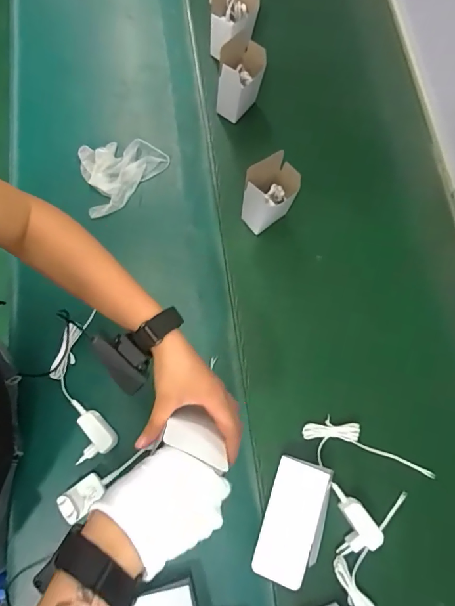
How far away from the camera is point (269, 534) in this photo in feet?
1.833

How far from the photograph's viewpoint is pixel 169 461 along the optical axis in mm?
346

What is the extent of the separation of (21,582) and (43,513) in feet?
0.272

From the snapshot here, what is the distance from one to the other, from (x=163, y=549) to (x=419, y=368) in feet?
1.891

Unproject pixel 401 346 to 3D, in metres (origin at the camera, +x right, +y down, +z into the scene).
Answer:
(0.301, 0.076, 0.768)

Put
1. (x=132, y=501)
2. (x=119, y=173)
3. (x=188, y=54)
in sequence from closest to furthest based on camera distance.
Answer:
1. (x=132, y=501)
2. (x=119, y=173)
3. (x=188, y=54)

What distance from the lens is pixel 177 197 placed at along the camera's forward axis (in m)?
0.712

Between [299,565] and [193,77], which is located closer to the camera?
[299,565]

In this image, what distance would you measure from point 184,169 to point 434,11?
1.393 m

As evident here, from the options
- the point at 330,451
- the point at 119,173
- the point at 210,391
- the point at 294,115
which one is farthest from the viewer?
the point at 294,115

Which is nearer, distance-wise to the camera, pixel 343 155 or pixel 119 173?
pixel 119 173

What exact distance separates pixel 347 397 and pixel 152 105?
0.642 metres

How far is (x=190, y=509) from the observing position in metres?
0.339

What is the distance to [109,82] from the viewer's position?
807 millimetres

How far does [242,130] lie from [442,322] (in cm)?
48.5

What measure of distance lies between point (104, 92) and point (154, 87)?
105 mm

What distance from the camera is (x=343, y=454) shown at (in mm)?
624

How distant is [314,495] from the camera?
56.3cm

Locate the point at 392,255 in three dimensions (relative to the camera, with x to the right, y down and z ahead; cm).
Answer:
(29.2, -8.7, 78.3)

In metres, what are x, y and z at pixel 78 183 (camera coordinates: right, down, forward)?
(-0.304, -0.243, 0.828)

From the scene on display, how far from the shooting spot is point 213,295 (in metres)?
0.682

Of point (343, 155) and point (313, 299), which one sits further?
point (343, 155)

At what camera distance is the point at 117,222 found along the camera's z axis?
714 millimetres
